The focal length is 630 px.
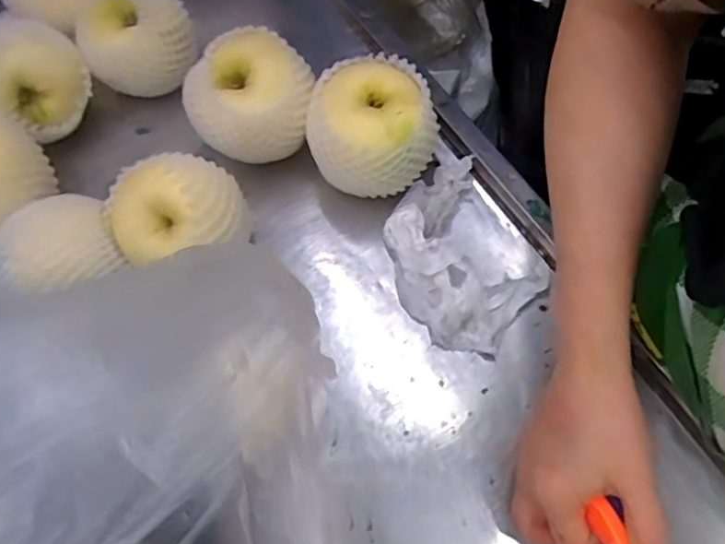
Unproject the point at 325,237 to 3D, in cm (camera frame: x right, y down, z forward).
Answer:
(-2.9, -2.9, 51.3)

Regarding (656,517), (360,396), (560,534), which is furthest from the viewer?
(360,396)

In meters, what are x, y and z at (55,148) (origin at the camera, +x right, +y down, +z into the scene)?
(-0.256, -0.104, 0.532)

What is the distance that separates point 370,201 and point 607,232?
21.9cm

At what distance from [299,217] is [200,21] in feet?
0.75

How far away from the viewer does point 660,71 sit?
339mm

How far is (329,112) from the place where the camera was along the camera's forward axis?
46.3cm

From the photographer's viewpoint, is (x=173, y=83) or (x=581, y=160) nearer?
(x=581, y=160)

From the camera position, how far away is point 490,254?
50.3cm

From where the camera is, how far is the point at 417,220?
1.602ft

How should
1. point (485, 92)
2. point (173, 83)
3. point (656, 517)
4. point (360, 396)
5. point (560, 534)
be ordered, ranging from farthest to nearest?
point (485, 92), point (173, 83), point (360, 396), point (560, 534), point (656, 517)

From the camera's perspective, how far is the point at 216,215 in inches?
16.97

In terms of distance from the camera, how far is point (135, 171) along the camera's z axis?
0.43 meters

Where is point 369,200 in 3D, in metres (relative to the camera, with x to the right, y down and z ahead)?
(0.007, -0.060, 0.518)

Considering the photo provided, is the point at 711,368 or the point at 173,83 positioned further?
the point at 173,83

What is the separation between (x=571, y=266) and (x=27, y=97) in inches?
16.56

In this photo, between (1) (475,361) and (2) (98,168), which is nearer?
(1) (475,361)

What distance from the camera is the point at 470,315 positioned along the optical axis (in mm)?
480

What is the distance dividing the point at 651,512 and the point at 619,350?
82 mm

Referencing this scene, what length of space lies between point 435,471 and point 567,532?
105 mm

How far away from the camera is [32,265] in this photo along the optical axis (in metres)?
0.43

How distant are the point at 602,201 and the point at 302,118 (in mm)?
242

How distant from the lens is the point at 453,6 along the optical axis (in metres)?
0.90
